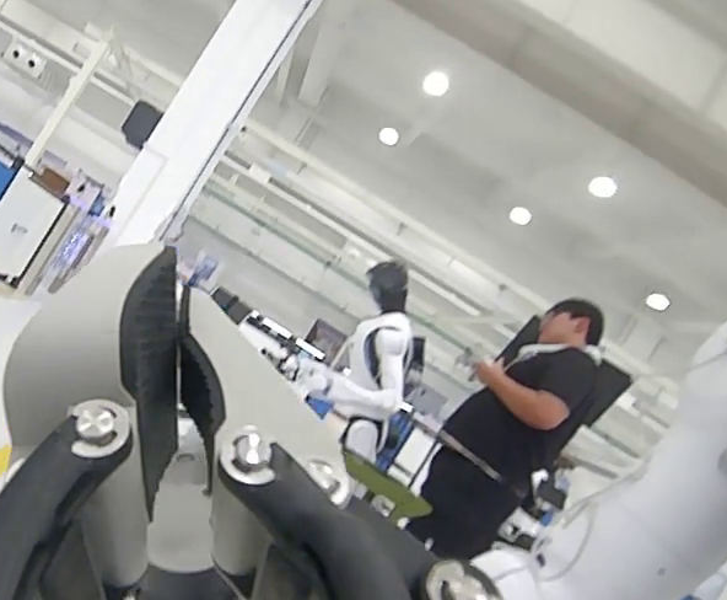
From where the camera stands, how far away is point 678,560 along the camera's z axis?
503 mm

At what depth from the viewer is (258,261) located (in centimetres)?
563.2

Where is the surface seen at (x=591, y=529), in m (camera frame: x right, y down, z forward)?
(0.179, 0.183, 0.526)

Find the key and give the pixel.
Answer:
[186, 374]

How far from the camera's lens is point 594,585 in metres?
0.511

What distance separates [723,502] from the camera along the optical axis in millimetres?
498

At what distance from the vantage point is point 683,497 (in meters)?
0.504

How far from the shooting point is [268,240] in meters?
5.632

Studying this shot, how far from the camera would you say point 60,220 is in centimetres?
525.9

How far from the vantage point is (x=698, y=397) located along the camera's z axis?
20.55 inches
